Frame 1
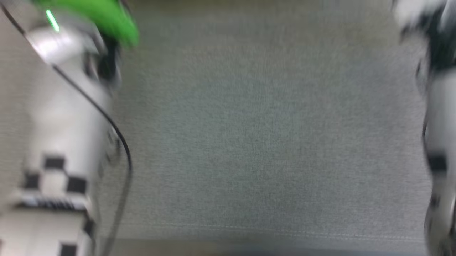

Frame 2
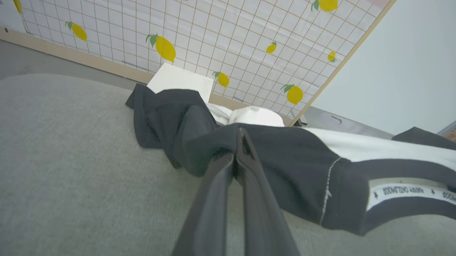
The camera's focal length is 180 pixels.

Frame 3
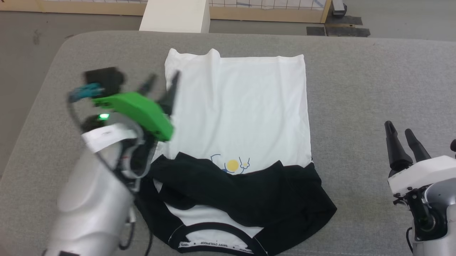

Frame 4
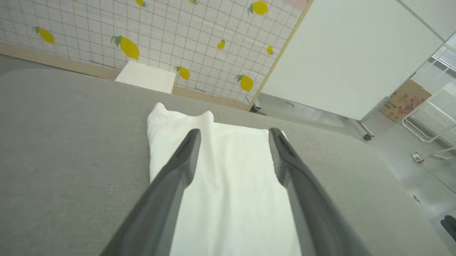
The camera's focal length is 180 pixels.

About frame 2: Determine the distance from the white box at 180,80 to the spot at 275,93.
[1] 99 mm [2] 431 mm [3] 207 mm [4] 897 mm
[2] 431 mm
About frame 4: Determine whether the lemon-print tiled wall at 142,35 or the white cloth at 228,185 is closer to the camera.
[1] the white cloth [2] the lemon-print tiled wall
[1] the white cloth
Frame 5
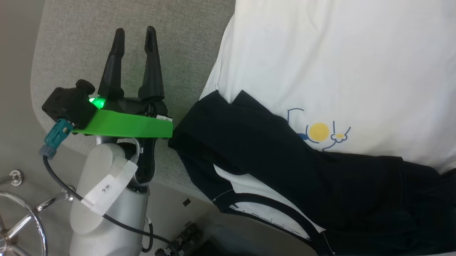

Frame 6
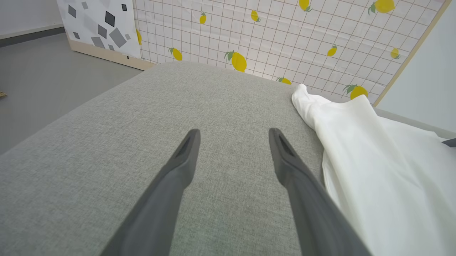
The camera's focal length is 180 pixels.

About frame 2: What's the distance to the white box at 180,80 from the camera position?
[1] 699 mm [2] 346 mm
[1] 699 mm
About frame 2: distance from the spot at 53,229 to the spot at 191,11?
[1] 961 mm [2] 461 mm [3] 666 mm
[3] 666 mm
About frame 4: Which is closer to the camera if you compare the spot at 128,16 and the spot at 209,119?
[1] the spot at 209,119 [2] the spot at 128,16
[1] the spot at 209,119
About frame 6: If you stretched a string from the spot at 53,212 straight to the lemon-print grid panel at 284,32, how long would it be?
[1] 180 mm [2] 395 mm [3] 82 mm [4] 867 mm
[4] 867 mm
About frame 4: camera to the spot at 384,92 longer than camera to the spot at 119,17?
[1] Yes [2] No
[1] Yes
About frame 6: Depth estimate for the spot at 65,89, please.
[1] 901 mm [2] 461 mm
[1] 901 mm
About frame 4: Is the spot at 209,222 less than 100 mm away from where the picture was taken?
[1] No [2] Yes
[1] No
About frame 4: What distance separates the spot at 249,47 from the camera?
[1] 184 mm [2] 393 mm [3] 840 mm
[3] 840 mm
